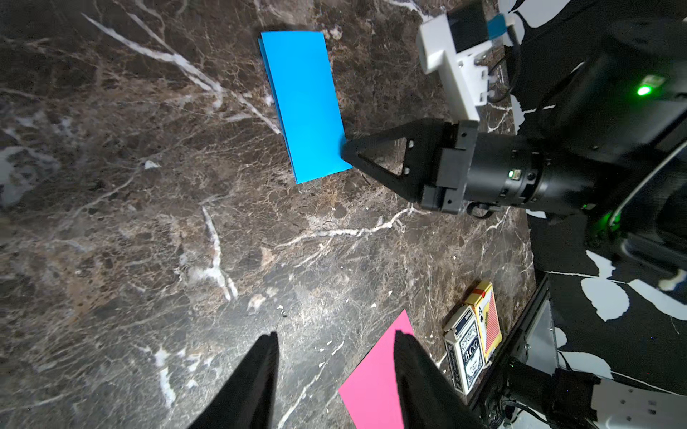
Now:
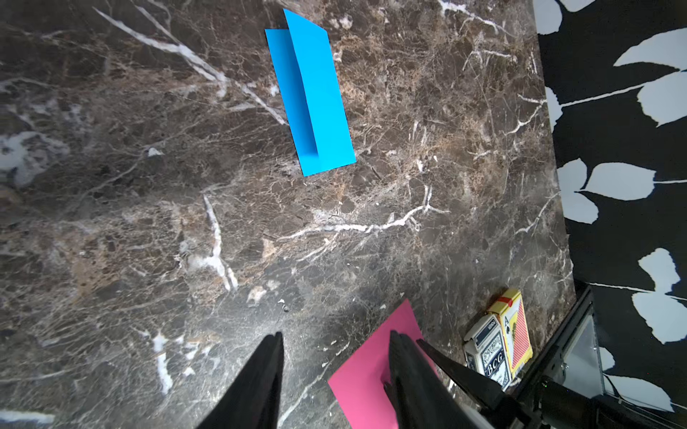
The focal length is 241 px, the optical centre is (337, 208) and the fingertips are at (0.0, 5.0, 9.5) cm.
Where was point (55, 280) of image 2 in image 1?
[50, 302]
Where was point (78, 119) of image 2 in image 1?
[69, 132]
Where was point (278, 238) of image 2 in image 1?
[276, 246]
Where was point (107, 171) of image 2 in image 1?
[102, 186]
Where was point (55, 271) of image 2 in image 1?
[49, 292]
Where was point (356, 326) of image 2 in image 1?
[350, 325]
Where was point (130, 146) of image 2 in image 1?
[125, 159]
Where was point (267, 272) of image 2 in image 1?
[265, 280]
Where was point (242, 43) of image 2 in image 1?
[237, 53]
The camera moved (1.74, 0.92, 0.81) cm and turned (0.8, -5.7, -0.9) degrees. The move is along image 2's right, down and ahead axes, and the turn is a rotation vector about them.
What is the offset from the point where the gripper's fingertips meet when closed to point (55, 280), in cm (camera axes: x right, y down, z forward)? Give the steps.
Match in image 1: (50, 302)
Lens distortion: small
With the camera's turn undone = (50, 302) rotated by (-0.8, 5.7, 0.9) degrees = (100, 292)
Shift in x = 100 - 55 = 45 px
Pixels from centre = 100 - 337 = -237 px
Depth = (focal length * move right - pixels from centre * move ahead) / shift = (241 * 1.74 - (-237) * 0.81) / 45 = (419.34 - (-191.97)) / 45 = 611.31 / 45 = 13.6 cm
Right of the camera ~ -15.9 cm
Down from the camera ~ 3.8 cm
Offset = (right, down, depth) - fingertips = (-15.9, 3.8, 13.6) - (0.0, 5.0, 9.5) = (-15.9, -1.2, 4.1) cm
Between the fingers? no
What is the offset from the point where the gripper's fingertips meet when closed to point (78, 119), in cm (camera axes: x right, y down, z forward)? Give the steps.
Match in image 1: (69, 132)
Lens distortion: small
With the camera's turn undone = (69, 132) rotated by (-0.8, 5.7, 0.9) degrees = (119, 139)
Shift in x = 119 - 78 = 41 px
Pixels from centre = 119 - 337 = -218 px
Depth = (focal length * move right - pixels from centre * move ahead) / shift = (241 * 1.74 - (-218) * 0.81) / 41 = (419.34 - (-176.58)) / 41 = 595.92 / 41 = 14.5 cm
Right of the camera ~ -15.7 cm
Down from the camera ~ -5.0 cm
Offset = (right, down, depth) - fingertips = (-15.7, -5.0, 14.5) - (0.0, 5.0, 9.5) = (-15.7, -10.0, 5.0) cm
Between the fingers? no
